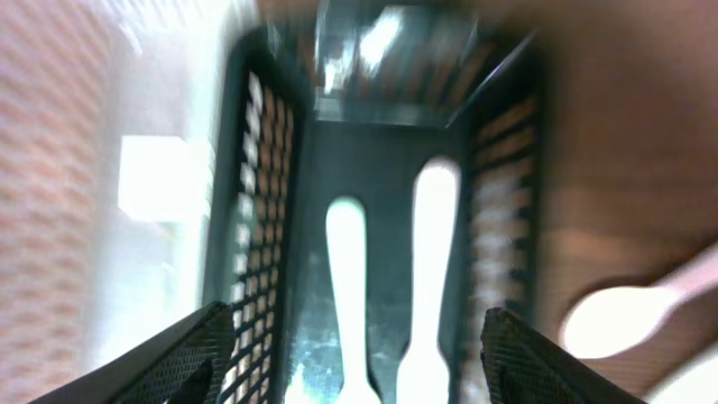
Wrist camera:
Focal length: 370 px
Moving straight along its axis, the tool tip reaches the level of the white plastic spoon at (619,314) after 9 cm.
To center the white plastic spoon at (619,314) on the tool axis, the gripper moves 16 cm to the right and 8 cm down.
